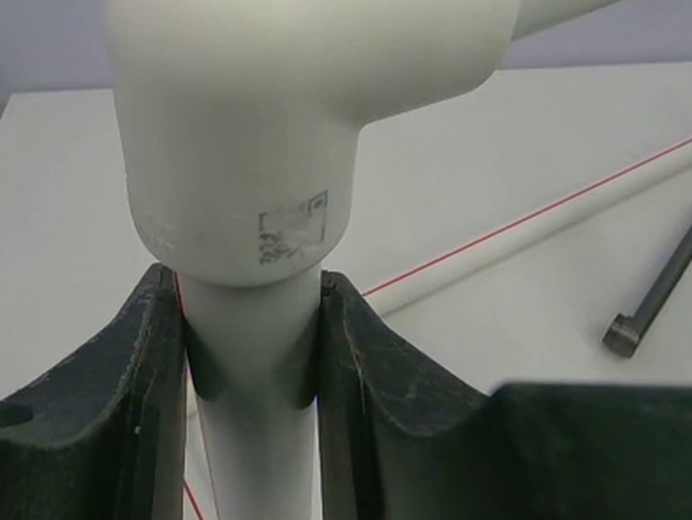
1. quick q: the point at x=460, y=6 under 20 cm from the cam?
Yes.
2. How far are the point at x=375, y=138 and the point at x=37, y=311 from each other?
33.6 cm.
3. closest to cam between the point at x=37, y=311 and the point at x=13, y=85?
The point at x=37, y=311.
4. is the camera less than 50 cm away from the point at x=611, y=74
No.
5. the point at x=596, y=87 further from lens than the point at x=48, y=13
Yes.
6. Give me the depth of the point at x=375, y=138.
65.1 cm.
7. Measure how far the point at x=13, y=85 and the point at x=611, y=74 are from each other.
62.3 cm.
